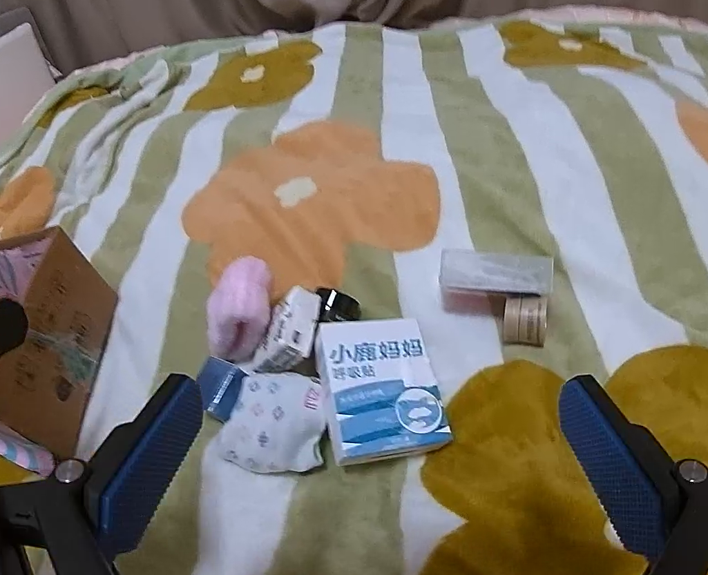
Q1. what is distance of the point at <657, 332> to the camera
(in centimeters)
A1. About 25 cm.

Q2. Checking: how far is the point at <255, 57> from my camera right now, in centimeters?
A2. About 73 cm.

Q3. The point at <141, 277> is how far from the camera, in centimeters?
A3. About 39 cm.

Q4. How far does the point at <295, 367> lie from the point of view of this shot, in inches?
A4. About 11 in.

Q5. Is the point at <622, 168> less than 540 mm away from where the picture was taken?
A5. Yes.

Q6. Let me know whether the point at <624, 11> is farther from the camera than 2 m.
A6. No.

